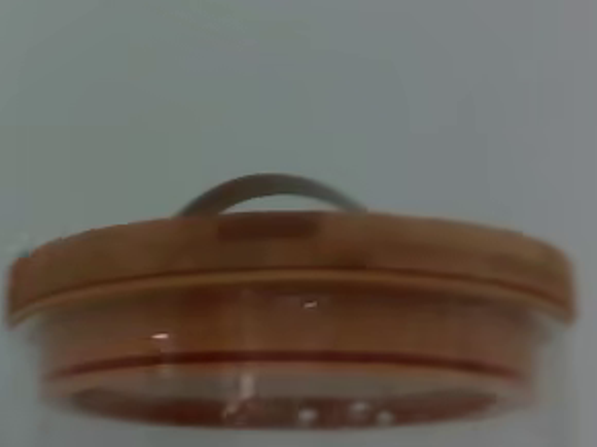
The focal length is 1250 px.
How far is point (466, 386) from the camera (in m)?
0.29
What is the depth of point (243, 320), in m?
0.28
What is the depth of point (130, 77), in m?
0.48
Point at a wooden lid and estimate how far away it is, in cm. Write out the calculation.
Position in the image: (198, 250)
Edges: (35, 249), (554, 247)
Size in the image = √((554 − 35)² + (249 − 247)²) = 519 px
Physical size ≈ 12.2 cm
Distance = focal length × physical size / size in the image = 1250 × 12.2 / 519 = 29.4 cm
